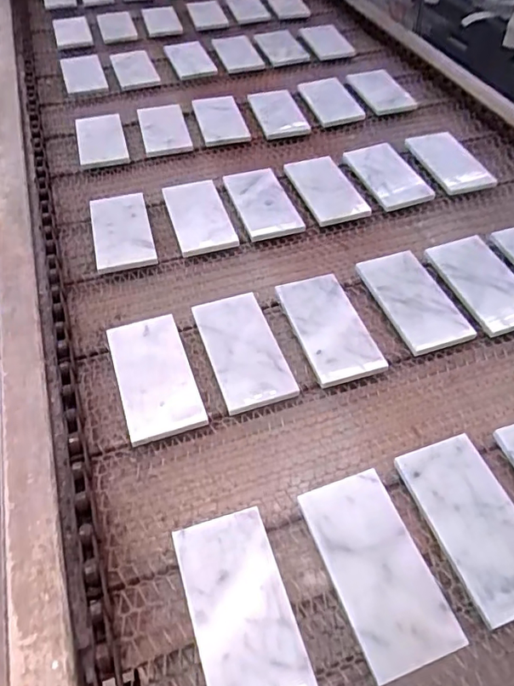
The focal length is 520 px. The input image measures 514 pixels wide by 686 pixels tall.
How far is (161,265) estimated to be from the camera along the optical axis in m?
0.710

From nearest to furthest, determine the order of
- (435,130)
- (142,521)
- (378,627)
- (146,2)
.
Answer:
(378,627), (142,521), (435,130), (146,2)

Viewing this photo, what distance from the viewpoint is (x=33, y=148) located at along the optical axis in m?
0.906

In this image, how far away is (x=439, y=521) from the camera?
0.469 meters

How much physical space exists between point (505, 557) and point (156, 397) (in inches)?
14.02

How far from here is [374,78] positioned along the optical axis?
1.079 m

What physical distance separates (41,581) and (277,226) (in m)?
0.534

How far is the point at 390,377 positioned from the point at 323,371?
84mm

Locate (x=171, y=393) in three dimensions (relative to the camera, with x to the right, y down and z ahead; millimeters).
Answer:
(-90, 53, 550)

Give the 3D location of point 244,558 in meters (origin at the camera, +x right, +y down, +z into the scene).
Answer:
(-0.011, 0.184, 0.446)

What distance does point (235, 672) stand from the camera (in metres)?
0.394

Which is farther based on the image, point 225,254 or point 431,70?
point 431,70

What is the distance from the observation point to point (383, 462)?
20.96 inches

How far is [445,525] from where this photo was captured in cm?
46.7

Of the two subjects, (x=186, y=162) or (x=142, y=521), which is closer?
(x=142, y=521)

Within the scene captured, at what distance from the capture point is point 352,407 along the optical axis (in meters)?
0.580

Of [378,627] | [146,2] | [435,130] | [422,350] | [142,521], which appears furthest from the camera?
[146,2]

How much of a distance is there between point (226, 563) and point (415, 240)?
0.535 meters

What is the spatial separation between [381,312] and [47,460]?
0.426m

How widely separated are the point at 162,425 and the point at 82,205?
0.449 metres

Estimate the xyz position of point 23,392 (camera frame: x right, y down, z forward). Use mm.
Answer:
(-253, 54, 567)

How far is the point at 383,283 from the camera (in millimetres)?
671

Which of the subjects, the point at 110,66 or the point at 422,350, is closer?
the point at 422,350
